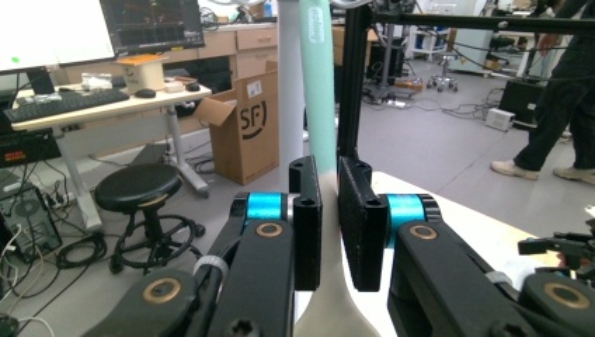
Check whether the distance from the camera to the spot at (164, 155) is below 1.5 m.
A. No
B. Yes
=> A. No
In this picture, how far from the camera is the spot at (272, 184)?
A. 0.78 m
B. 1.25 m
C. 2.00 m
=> C. 2.00 m
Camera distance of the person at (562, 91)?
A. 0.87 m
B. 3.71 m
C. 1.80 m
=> C. 1.80 m
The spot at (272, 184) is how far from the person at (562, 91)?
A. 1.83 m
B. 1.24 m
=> A. 1.83 m
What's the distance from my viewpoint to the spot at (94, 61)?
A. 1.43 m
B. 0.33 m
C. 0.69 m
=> A. 1.43 m
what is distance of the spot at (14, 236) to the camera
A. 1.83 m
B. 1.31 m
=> B. 1.31 m
